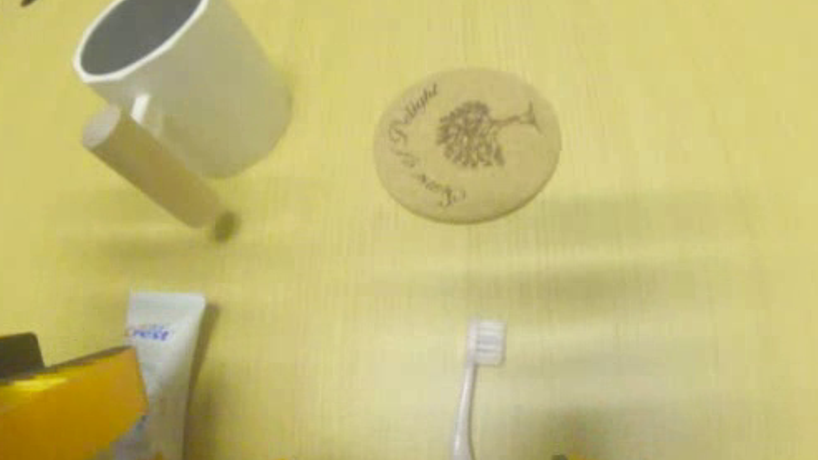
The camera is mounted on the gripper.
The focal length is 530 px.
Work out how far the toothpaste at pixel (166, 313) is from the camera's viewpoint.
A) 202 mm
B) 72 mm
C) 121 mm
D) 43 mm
A
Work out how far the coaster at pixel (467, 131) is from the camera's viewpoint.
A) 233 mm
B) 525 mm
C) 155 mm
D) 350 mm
A
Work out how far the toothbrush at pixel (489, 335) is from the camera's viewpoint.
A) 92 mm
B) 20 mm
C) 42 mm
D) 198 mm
D
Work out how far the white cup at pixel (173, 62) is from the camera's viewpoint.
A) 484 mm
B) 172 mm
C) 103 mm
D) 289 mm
B
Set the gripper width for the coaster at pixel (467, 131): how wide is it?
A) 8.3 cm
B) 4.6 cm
A
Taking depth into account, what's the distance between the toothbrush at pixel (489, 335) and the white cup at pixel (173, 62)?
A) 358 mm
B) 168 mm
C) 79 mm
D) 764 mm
B
